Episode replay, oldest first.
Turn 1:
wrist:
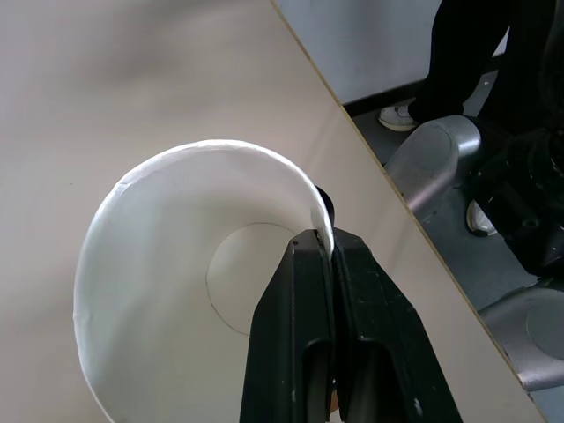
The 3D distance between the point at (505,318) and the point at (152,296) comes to 44.1 cm.
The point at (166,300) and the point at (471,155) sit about 39.8 cm from each other.
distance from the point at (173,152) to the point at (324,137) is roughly 23.9 cm
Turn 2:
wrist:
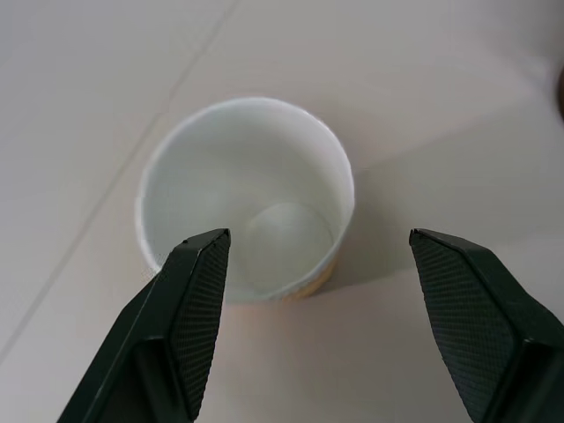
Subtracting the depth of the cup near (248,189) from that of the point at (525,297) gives -10.2 cm.
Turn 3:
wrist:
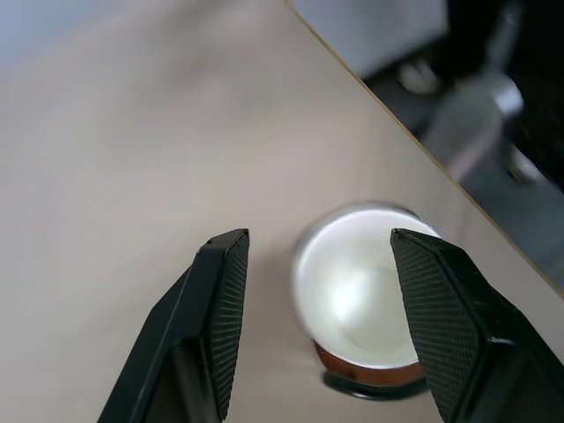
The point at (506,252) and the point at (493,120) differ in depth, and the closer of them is the point at (506,252).
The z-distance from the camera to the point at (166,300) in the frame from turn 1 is 12.2 cm.
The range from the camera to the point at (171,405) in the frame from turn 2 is 6.4 cm.
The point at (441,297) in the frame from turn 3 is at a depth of 7.2 cm.
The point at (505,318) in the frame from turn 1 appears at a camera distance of 41.1 cm.
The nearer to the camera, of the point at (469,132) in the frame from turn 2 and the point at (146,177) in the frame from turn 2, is the point at (146,177) in the frame from turn 2.
